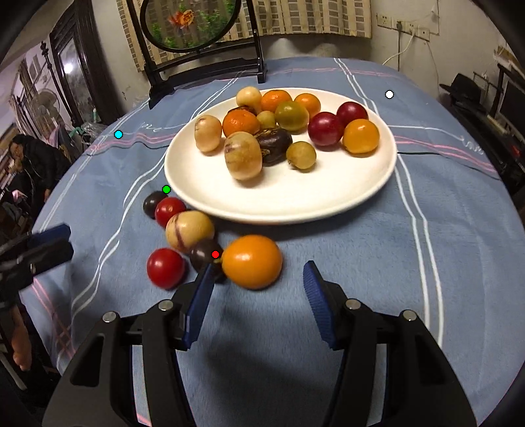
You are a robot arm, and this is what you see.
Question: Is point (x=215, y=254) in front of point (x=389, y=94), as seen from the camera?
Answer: yes

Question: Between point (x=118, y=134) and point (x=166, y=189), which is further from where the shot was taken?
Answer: point (x=118, y=134)

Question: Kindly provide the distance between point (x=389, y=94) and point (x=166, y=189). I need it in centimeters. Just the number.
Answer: 42.0

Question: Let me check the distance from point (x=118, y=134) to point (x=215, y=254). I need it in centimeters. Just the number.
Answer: 46.7

